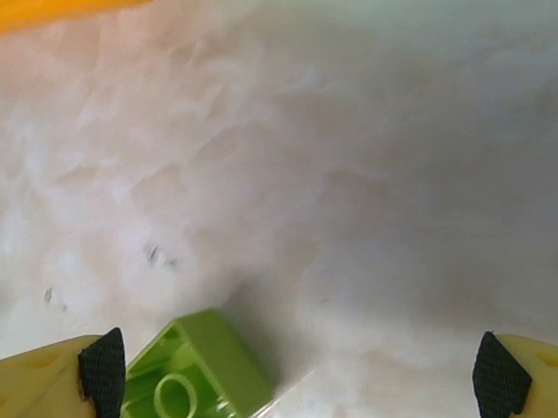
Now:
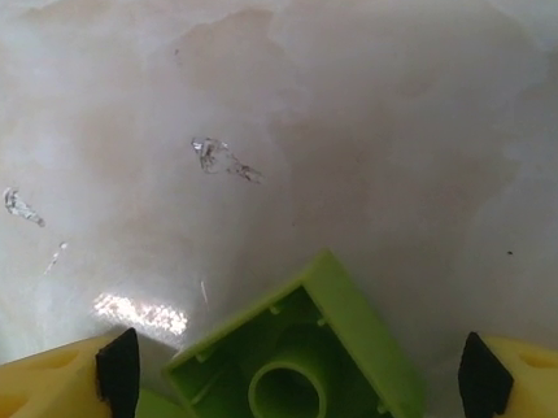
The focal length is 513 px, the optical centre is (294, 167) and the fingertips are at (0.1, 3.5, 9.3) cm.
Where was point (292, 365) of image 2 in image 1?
[175, 375]
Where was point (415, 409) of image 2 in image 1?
[251, 404]
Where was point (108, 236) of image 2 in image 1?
[101, 312]
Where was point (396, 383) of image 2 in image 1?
[237, 384]
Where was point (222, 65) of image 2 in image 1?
[157, 199]
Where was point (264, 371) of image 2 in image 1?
[163, 381]
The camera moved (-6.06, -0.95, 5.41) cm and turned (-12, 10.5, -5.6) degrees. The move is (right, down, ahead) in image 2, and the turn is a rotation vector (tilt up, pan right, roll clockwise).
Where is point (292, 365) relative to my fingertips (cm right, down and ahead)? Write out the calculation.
Match in image 1: (175, 375)
Lens distortion: small
With the camera's turn undone = (175, 375) rotated by (12, -10.5, 5.6) degrees = (66, 250)
Shift in x = 66 − 292 = -226 px
Pixels from centre = 66 − 294 = -228 px
Depth = (focal length × move right − pixels from centre × move ahead) ÷ shift = (513 × (-6.06) − (-228) × 5.41) ÷ (-226) = (-3108.78 − (-1233.48)) ÷ (-226) = -1875.3 ÷ (-226) = 8.3 cm
Right of the camera = (x − centre x) × depth ÷ focal length = (292 − 294) × 8.3 ÷ 513 = 0.0 cm
Down from the camera = (y − centre y) × depth ÷ focal length = (365 − 167) × 8.3 ÷ 513 = 3.2 cm
From the fingertips = (right, down, depth) − fingertips = (0.0, 3.2, 8.3) − (0.1, 3.5, 9.3) = (-0.1, -0.3, -1.0) cm
If I closed now, would that point be between the fingertips? yes
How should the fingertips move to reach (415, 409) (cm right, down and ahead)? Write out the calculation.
Match in image 1: (251, 404)
Lens distortion: small
With the camera's turn undone = (251, 404) rotated by (12, -10.5, 5.6) degrees = (143, 280)
Shift in x = 143 − 415 = -272 px
Pixels from centre = 143 − 294 = -151 px
Depth = (focal length × move right − pixels from centre × move ahead) ÷ shift = (513 × (-6.06) − (-151) × 5.41) ÷ (-272) = (-3108.78 − (-816.91)) ÷ (-272) = -2291.87 ÷ (-272) = 8.4 cm
Right of the camera = (x − centre x) × depth ÷ focal length = (415 − 294) × 8.4 ÷ 513 = 2.0 cm
Down from the camera = (y − centre y) × depth ÷ focal length = (409 − 167) × 8.4 ÷ 513 = 4.0 cm
From the fingertips = (right, down, depth) − fingertips = (2.0, 4.0, 8.4) − (0.1, 3.5, 9.3) = (1.9, 0.5, -0.9) cm
If I closed now, would that point be between the fingertips? yes
